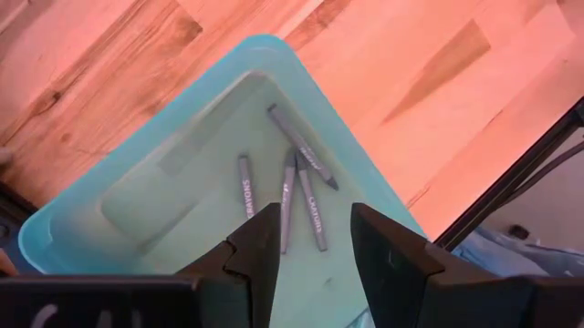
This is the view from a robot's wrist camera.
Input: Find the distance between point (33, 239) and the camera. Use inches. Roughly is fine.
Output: Point (33, 239) sits about 7 inches away.
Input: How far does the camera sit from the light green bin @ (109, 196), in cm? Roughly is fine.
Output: 23 centimetres.
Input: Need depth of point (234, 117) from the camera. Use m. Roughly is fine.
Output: It's roughly 0.23 metres from the lens.
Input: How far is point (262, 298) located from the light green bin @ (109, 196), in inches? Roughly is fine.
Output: Approximately 8 inches.
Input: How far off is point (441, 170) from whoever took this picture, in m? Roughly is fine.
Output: It's roughly 0.28 metres from the lens.
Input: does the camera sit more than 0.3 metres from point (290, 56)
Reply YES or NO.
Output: NO
